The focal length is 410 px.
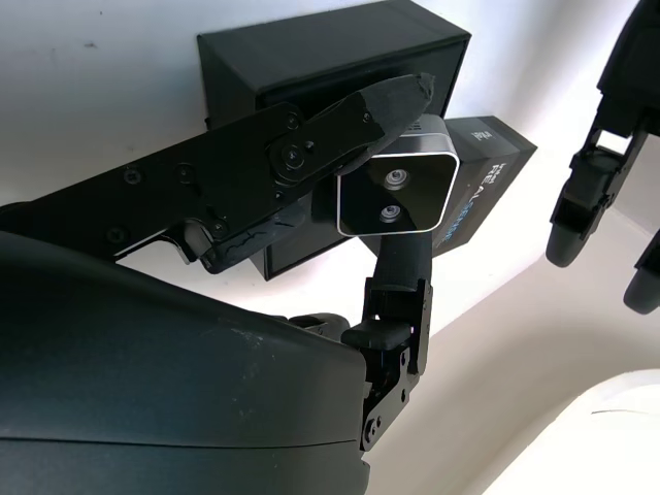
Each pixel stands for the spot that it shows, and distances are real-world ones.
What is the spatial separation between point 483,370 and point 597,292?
1.036ft

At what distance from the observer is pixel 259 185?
8.7 centimetres

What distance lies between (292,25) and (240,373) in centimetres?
12.0

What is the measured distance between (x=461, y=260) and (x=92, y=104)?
18.12 inches

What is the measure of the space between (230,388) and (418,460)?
75.7 centimetres

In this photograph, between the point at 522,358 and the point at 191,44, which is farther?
the point at 522,358

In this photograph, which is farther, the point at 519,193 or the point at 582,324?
the point at 582,324

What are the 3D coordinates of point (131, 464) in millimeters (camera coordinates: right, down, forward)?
(-28, 29, 54)

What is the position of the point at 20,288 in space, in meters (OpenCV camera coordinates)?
(-0.037, 0.005, 0.046)

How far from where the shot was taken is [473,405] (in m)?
0.761

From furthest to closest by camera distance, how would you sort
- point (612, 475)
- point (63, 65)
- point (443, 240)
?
point (612, 475) > point (443, 240) > point (63, 65)

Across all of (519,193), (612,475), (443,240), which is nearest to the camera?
(443,240)

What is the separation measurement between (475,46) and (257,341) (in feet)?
0.710

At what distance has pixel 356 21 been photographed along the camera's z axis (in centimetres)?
14.6

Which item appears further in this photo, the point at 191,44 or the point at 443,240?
the point at 443,240

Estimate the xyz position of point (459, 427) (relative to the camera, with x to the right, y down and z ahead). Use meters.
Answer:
(0.222, 0.329, 0.742)

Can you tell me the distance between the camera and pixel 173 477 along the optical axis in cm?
5.9

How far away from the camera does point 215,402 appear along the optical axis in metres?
0.064

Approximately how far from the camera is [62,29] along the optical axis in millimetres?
105

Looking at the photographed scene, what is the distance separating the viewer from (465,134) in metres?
0.242

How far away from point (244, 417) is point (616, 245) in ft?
3.478

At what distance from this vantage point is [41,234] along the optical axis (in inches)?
2.59

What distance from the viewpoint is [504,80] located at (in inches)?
10.44
